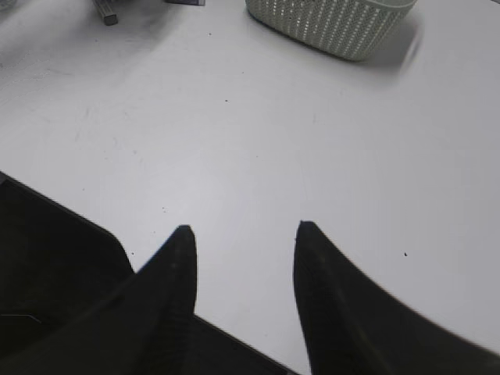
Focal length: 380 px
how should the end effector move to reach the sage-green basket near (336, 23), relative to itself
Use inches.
Right 4.1 inches, up 1.9 inches, forward 13.8 inches.
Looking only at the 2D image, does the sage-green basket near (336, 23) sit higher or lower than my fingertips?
Higher.
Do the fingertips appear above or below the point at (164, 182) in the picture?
Below.
